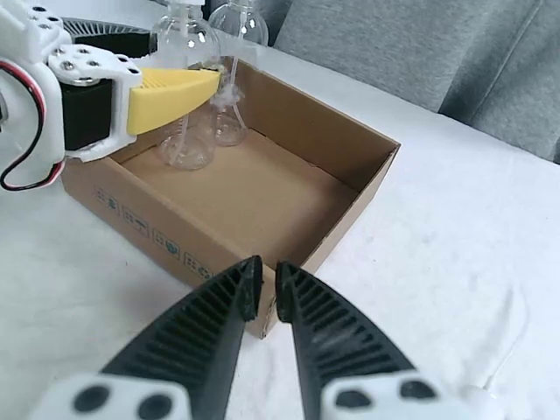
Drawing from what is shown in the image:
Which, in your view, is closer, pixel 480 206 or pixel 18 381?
pixel 18 381

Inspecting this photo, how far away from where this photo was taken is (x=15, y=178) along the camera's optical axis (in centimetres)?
24.6

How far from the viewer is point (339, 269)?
27.8 cm

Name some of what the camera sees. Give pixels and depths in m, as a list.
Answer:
- box [350,211]: 0.258 m

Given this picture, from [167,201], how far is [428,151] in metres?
0.296

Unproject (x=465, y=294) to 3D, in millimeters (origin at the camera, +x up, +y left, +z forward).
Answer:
(-61, -129, 288)

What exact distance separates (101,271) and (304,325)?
0.171 meters

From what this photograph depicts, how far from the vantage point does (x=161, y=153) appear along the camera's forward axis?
0.309m

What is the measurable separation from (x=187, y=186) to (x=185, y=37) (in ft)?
0.359

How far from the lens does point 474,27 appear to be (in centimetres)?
39.1

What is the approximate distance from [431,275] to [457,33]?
10.13 inches

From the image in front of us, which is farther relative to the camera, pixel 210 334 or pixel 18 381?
pixel 18 381

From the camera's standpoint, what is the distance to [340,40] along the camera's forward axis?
452mm

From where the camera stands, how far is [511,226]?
0.355m

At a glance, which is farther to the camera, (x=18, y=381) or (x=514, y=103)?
(x=514, y=103)

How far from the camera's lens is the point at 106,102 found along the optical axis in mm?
174

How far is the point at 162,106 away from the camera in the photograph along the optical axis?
0.645ft

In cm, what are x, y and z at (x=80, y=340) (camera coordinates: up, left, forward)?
(-6.6, 10.5, 20.2)
